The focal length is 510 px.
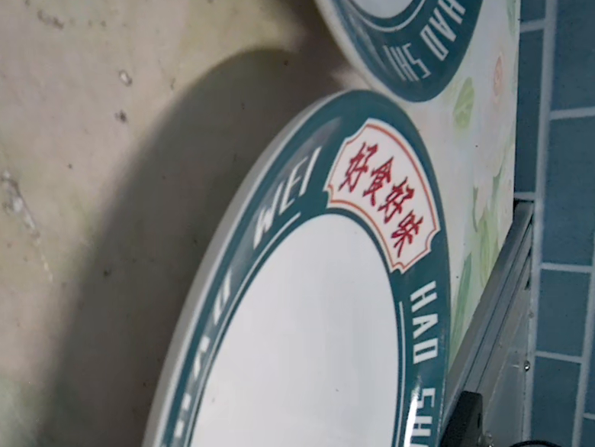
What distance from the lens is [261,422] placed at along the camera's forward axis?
123mm

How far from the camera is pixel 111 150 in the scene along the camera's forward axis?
87 mm

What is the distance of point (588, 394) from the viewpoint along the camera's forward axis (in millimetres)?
594

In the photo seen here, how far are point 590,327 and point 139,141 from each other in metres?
0.560

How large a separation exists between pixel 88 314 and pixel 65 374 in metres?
0.010

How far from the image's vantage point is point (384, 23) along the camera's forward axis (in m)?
0.174

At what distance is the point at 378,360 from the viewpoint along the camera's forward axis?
0.187 metres

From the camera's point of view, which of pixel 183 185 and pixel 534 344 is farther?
pixel 534 344

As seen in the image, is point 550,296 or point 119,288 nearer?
point 119,288

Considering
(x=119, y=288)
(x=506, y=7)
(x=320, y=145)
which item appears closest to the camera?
(x=119, y=288)

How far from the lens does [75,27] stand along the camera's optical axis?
8.0 centimetres

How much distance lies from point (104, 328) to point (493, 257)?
0.371m

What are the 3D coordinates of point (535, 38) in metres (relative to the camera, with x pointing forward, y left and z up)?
(0.486, -0.164, 0.122)

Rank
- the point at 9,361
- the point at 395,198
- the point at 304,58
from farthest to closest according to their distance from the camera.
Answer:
the point at 395,198
the point at 304,58
the point at 9,361

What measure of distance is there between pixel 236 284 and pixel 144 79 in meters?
0.039

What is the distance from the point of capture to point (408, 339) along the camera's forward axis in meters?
0.202

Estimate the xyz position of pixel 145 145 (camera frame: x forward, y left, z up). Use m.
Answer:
(0.094, 0.028, 0.013)

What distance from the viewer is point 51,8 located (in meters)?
0.076

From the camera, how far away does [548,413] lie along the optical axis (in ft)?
2.035

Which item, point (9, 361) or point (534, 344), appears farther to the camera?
point (534, 344)

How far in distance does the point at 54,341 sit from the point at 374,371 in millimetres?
131

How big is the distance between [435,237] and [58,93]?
151 millimetres

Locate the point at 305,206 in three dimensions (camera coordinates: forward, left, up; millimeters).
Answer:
(128, -1, 3)
